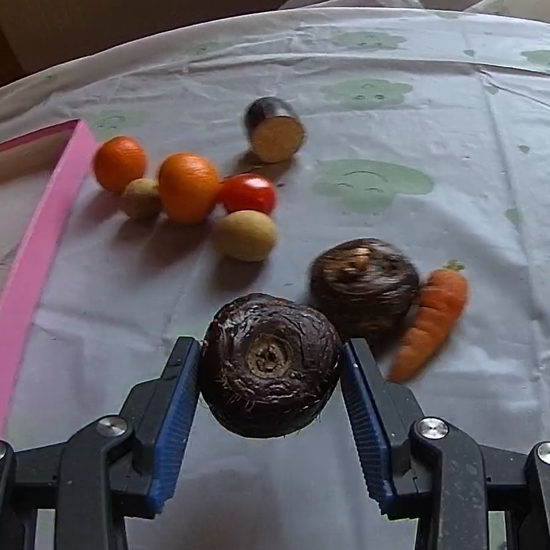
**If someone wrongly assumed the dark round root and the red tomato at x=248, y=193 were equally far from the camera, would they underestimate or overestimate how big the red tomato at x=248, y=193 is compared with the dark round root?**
Underestimate.

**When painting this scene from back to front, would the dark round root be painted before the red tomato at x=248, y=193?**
No.

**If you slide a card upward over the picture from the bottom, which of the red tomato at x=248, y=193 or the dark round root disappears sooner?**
The dark round root.

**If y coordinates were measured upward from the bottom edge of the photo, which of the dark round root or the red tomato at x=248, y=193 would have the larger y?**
The red tomato.

